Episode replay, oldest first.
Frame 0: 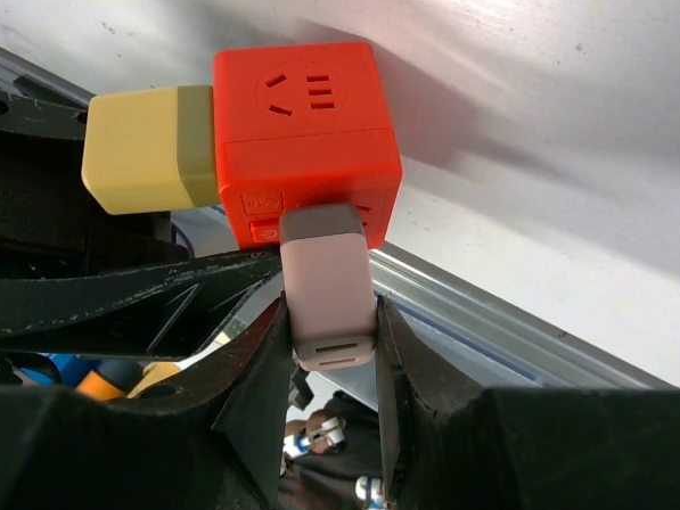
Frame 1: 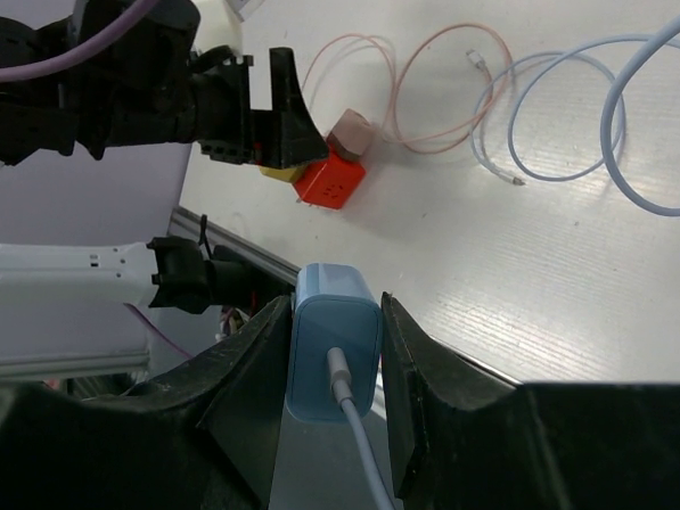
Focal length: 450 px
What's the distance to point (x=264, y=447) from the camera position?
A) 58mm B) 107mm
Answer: B) 107mm
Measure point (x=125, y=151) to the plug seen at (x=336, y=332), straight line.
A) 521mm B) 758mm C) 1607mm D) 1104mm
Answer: B) 758mm
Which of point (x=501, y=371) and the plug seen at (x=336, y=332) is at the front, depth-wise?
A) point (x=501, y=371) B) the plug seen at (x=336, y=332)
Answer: B) the plug seen at (x=336, y=332)
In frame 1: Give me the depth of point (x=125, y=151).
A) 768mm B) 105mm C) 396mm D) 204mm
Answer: A) 768mm
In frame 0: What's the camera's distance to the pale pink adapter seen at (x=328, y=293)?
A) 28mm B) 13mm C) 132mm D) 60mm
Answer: C) 132mm
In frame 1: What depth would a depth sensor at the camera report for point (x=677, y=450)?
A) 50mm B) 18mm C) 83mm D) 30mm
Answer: D) 30mm
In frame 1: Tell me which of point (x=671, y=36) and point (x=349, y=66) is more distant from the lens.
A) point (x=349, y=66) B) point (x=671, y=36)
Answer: A) point (x=349, y=66)
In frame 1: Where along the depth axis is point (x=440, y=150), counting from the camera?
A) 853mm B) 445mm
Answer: B) 445mm
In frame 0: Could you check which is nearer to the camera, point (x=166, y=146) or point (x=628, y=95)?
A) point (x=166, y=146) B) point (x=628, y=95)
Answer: B) point (x=628, y=95)
